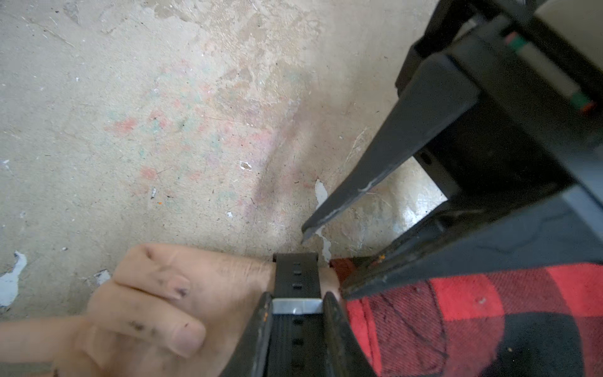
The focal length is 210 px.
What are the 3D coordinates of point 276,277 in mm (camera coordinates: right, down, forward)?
(-11, 41, 101)

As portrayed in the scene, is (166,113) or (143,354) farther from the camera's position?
(166,113)

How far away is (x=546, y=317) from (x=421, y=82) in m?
0.119

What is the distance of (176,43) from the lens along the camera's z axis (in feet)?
0.661

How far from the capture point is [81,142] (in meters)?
0.168

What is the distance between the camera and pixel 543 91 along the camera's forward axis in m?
0.063

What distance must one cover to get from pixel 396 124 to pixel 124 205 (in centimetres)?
18.8

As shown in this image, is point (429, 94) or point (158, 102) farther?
point (158, 102)

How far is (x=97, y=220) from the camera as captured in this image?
0.503 feet

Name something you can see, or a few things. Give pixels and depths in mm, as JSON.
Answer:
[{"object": "silver buckle", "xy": [297, 308], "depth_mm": 88}]

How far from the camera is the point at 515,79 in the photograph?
6.5 cm

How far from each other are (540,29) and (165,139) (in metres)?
0.215

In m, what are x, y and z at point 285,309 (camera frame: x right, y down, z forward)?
(-0.006, 0.048, 0.087)

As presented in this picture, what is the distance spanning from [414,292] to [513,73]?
0.279 feet

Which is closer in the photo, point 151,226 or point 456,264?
point 456,264

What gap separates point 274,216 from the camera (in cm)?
16.4

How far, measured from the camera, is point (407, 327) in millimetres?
91

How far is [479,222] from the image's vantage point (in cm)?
7.2
